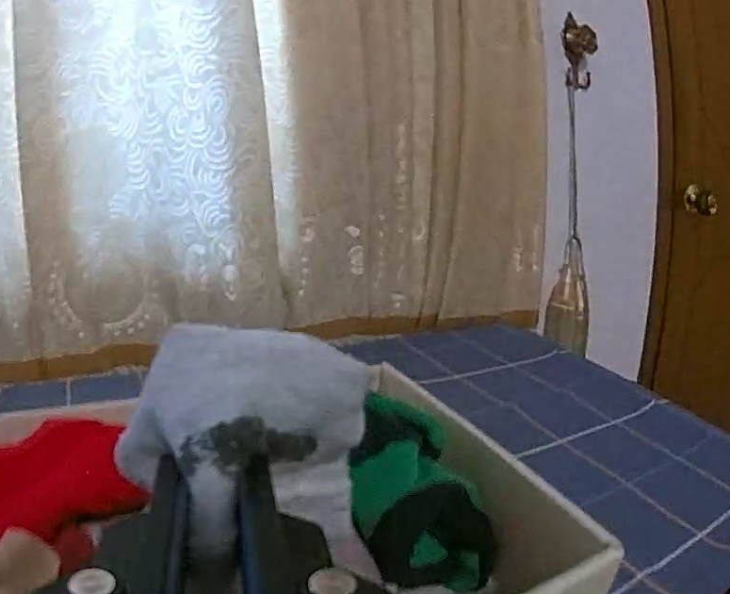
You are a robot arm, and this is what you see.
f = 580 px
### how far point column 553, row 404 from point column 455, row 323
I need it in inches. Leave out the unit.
10.3

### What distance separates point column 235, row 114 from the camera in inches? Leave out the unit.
24.3

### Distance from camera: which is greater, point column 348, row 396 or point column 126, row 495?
point column 126, row 495

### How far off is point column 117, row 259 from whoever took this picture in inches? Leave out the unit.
24.5

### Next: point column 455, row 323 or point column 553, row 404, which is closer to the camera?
point column 553, row 404

